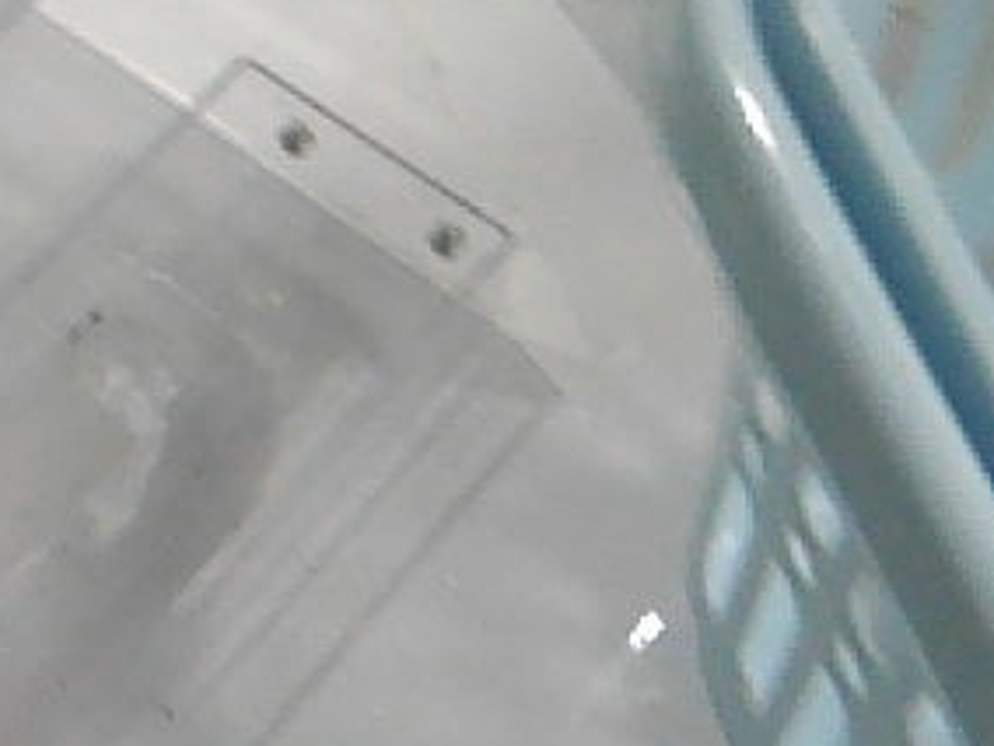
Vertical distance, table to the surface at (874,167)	190 mm
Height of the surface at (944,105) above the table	125 mm
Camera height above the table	346 mm
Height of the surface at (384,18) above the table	0 mm
